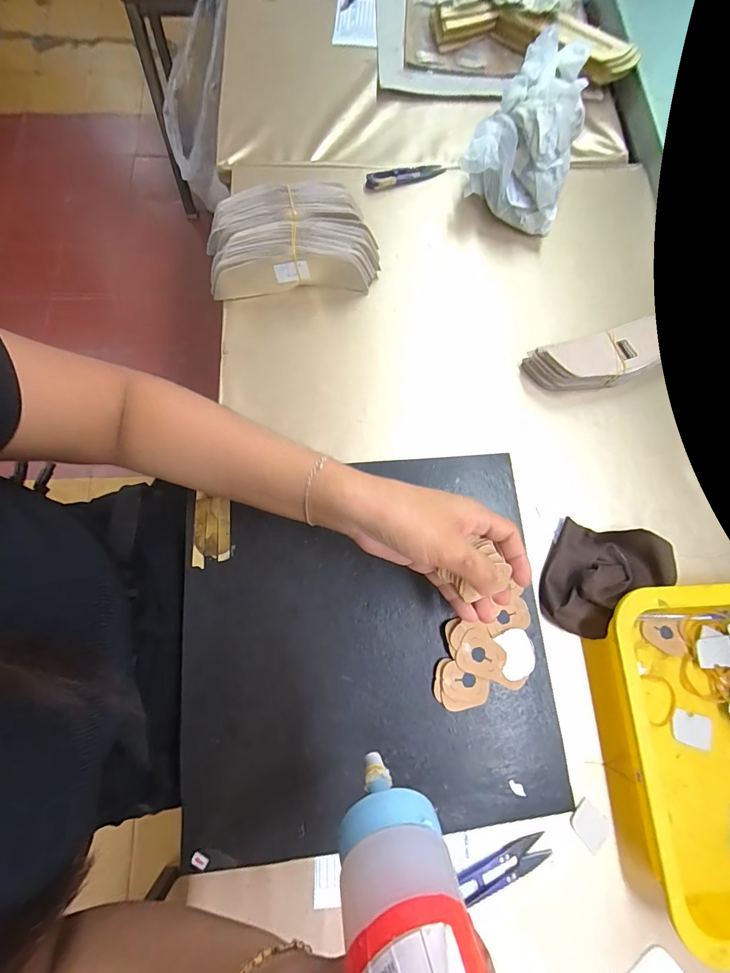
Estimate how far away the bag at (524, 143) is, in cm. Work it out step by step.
Opposite edges: (578, 42), (496, 218)
True span ≈ 22.3 cm
Span in the image = √((578 − 496)² + (218 − 42)²) = 194 px
Focal length ≈ 390 px
Distance from the camera = focal length × true span ÷ span in the image = 390 × 22.3 ÷ 194 = 44.8 cm
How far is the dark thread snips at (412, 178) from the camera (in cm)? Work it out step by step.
Opposite edges: (364, 184), (459, 165)
True span ≈ 12.0 cm
Span in the image = √((459 − 364)² + (184 − 165)²) = 97 px
Distance from the camera = focal length × true span ÷ span in the image = 390 × 12.0 ÷ 97 = 48.2 cm
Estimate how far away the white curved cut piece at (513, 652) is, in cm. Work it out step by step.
Opposite edges: (511, 628), (523, 680)
True span ≈ 4.4 cm
Span in the image = √((523 − 511)² + (680 − 628)²) = 53 px
Distance from the camera = focal length × true span ÷ span in the image = 390 × 4.4 ÷ 53 = 32.4 cm
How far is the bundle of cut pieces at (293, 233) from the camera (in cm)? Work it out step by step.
Opposite edges: (206, 247), (375, 239)
True span ≈ 18.6 cm
Span in the image = √((375 − 206)² + (247 − 239)²) = 169 px
Distance from the camera = focal length × true span ÷ span in the image = 390 × 18.6 ÷ 169 = 42.9 cm
